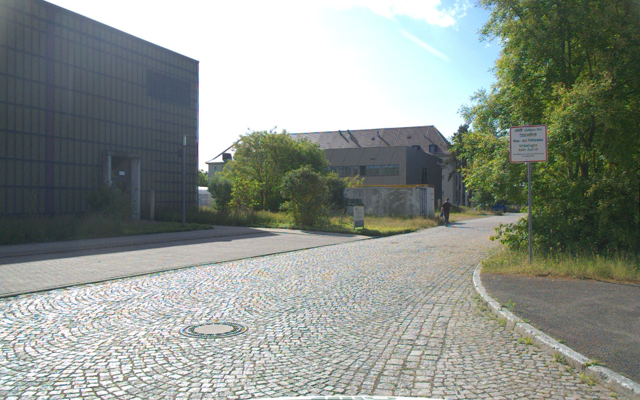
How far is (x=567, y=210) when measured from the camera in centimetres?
1321

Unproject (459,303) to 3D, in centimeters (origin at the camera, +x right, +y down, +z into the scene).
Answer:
(200, 152, 801)

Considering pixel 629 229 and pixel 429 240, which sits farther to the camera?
pixel 429 240

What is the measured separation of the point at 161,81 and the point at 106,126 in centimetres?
533

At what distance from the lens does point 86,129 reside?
27.9 meters

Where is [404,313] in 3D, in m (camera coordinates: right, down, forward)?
(1.10, 1.54, 7.46)

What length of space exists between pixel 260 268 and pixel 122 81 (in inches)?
877

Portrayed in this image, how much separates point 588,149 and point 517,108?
10.0 ft

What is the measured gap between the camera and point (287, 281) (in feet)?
33.4

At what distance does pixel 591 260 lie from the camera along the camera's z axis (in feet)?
34.7

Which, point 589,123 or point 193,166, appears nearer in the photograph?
point 589,123

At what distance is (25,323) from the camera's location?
6508 millimetres

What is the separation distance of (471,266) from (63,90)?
22.4m

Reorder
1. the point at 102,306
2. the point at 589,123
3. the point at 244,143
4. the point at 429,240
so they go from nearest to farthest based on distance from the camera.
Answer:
the point at 102,306, the point at 589,123, the point at 429,240, the point at 244,143

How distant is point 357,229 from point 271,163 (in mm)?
18788

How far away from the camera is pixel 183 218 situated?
3012 cm

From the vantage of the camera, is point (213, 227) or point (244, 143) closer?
point (213, 227)

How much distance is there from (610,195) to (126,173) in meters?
26.0

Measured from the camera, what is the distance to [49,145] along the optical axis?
25.9 m

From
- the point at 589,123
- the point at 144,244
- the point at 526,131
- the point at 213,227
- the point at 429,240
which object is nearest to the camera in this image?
the point at 526,131

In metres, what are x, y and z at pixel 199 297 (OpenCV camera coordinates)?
(-1.94, 1.49, 8.35)

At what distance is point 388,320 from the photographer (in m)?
6.92

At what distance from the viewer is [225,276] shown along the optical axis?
35.6 feet
